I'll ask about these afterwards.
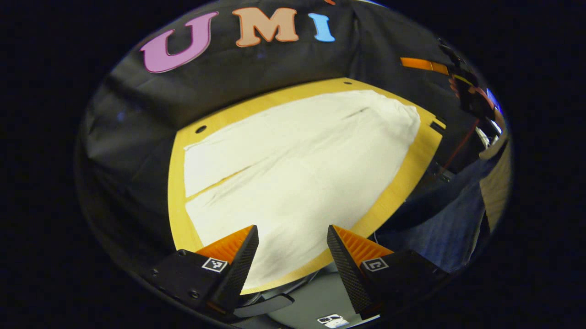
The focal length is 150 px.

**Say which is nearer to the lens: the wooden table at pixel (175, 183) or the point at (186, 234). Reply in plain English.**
The point at (186, 234) is closer to the camera.

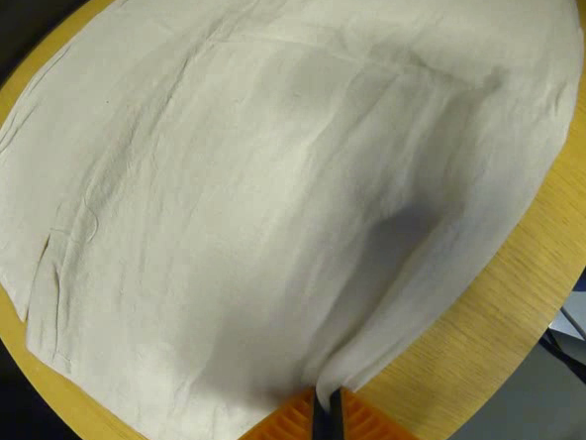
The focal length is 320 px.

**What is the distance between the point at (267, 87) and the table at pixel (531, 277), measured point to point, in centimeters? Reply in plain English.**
Around 17.1 cm.

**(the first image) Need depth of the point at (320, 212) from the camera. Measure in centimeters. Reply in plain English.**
The depth is 21.1 cm.

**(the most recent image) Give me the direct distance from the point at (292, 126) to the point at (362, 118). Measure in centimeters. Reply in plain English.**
Somewhere around 3.3 cm.

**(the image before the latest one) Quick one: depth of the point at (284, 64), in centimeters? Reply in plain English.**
About 48.4 cm.

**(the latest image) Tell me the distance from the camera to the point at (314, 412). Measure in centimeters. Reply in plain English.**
Maybe 11.1 cm.

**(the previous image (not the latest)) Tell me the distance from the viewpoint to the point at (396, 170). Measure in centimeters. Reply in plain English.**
24.0 cm or so.

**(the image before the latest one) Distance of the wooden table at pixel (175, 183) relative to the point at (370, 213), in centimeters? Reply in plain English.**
They're about 41.9 cm apart.

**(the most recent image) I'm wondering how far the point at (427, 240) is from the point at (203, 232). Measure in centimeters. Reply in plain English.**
Looks like 10.5 cm.

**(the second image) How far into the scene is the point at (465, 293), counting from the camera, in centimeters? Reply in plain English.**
Somewhere near 12.4 cm.

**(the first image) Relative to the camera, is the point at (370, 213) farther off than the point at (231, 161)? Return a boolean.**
False

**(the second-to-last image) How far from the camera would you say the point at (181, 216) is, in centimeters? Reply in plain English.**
Approximately 22.0 cm.

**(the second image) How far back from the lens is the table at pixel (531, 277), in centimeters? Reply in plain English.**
I'd say 11.7 cm.

